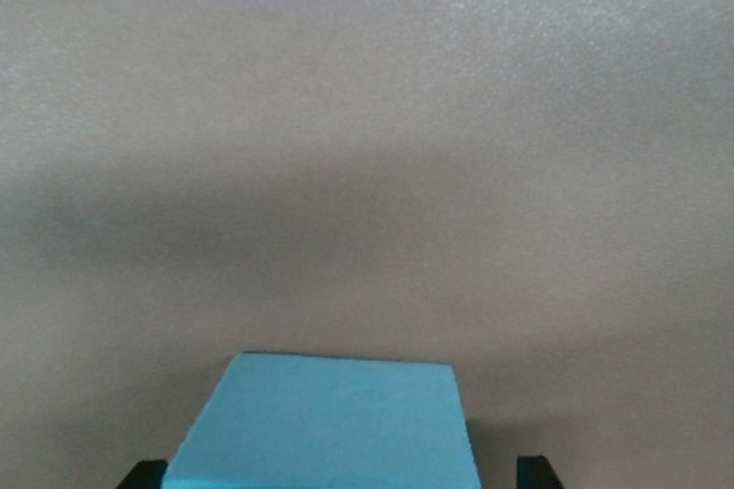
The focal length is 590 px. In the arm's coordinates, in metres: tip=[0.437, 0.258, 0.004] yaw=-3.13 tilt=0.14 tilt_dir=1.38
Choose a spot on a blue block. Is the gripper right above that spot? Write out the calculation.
Blue block: pixel (322, 483)
Where the gripper would land: (348, 445)
Gap right in the image: about 0.000 m
Gap up in the image: about 0.028 m (as if seen from straight overhead; perspective puts the point's pixel below the landing spot)
Image right, in the arm's axes = (cos(yaw), sin(yaw)) = (cos(-3.13), sin(-3.13)) = (-1.000, -0.012)
Image up, in the arm's axes = (-sin(yaw), cos(yaw)) = (0.012, -1.000)
Move = gap right * image right + gap up * image up = 0.000 * (-1.000, -0.012) + 0.028 * (0.012, -1.000) = (0.000, -0.028) m
Goal = tip + move = (0.437, 0.258) + (0.000, -0.028) = (0.437, 0.230) m
Distance to move = sqrt(0.000^2 + (-0.028)^2) = 0.028 m
Lined up (within 0.02 m)? 0.028 >= 0.02, so no
